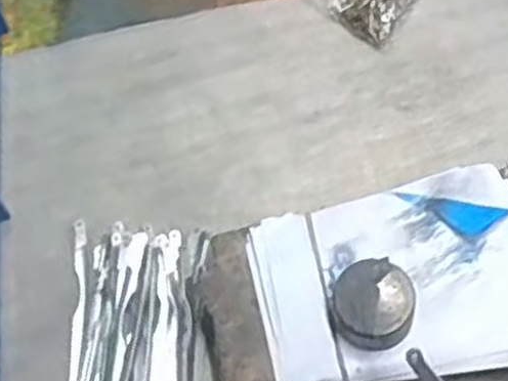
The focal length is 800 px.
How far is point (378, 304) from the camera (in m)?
0.366
